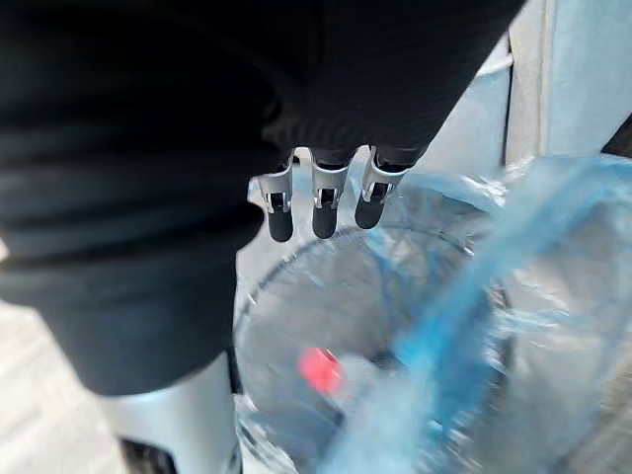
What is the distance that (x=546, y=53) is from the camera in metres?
0.274

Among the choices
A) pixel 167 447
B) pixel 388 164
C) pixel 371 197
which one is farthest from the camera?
pixel 371 197

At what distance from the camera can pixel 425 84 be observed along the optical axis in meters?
0.063

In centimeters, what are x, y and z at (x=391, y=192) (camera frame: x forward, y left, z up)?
(15.7, -4.5, 3.0)

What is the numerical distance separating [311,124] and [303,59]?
0.059 feet

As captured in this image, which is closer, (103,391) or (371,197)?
(103,391)

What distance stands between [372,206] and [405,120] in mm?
94

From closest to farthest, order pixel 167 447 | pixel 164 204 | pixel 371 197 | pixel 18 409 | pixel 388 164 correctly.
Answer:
pixel 164 204 < pixel 167 447 < pixel 388 164 < pixel 371 197 < pixel 18 409

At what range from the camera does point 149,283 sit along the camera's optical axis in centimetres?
5.6

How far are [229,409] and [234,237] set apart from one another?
6.3 centimetres

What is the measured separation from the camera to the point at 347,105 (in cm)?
6.4

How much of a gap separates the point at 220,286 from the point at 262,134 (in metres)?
0.036

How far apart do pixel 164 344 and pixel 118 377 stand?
0.013m

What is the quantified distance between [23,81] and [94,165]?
13 mm

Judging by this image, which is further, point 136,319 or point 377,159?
point 377,159

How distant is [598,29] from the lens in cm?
28.7

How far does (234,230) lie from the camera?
0.217 feet

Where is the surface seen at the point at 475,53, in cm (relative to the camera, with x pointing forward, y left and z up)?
(5.6, -3.2, 3.7)

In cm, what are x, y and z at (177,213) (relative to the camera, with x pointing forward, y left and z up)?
(5.3, 2.3, 0.6)

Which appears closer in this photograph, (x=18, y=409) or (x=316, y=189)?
(x=316, y=189)

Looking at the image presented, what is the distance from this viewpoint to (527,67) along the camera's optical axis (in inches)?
11.22

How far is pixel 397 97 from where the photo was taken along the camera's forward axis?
63 millimetres

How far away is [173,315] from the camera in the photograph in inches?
2.54
